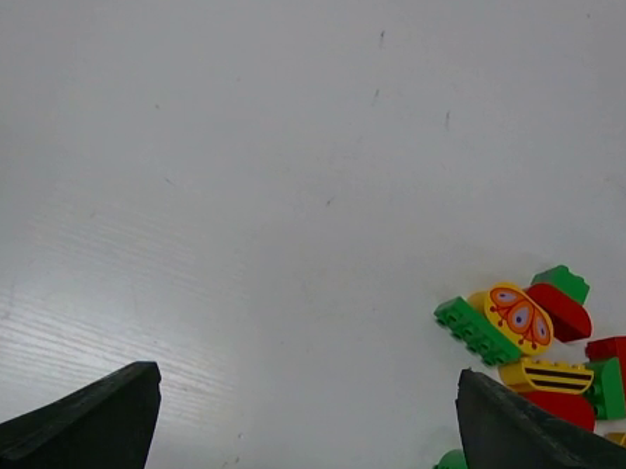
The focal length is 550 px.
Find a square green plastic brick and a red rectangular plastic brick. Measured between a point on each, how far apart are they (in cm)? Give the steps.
Square green plastic brick: pixel (605, 398), depth ≈ 41.3 cm
Red rectangular plastic brick: pixel (615, 347), depth ≈ 42.5 cm
Offset in the image plane ≈ 4.0 cm
Depth offset = 42.5 − 41.3 = 1.2 cm
Total distance = √(offset in the image plane² + depth offset²) = √(4.0² + 1.2²) = 4.2 cm
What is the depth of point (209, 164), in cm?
39.3
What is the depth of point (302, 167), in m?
0.412
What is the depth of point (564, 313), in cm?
41.7
